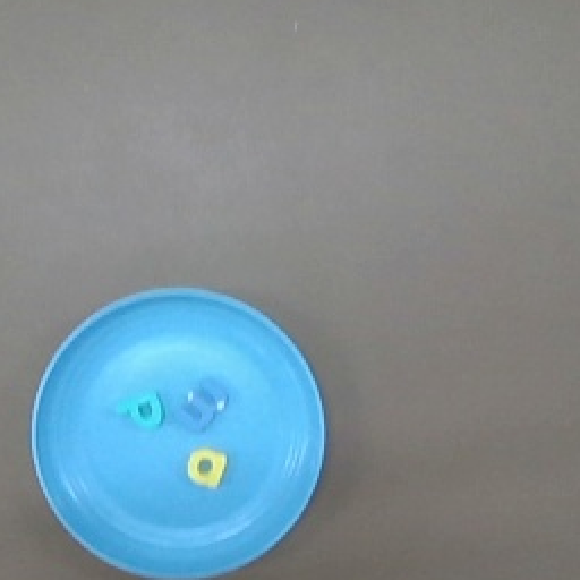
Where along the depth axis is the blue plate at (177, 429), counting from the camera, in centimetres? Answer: The depth is 61.0 cm.
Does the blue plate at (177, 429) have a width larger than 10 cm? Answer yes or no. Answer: Yes
